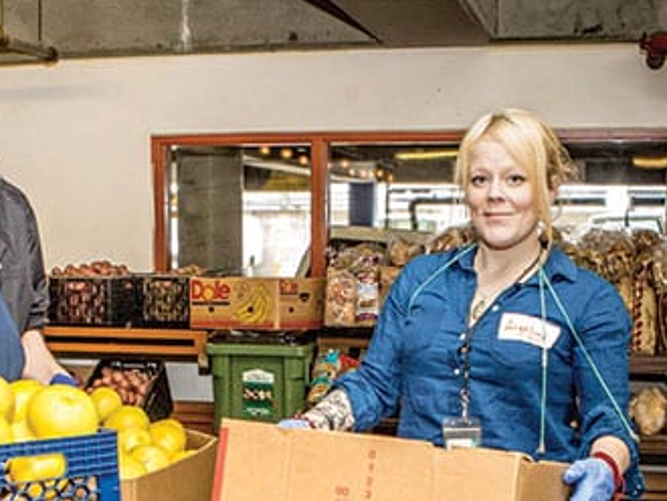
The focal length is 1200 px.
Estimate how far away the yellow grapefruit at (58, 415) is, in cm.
208.4
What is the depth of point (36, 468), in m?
1.887
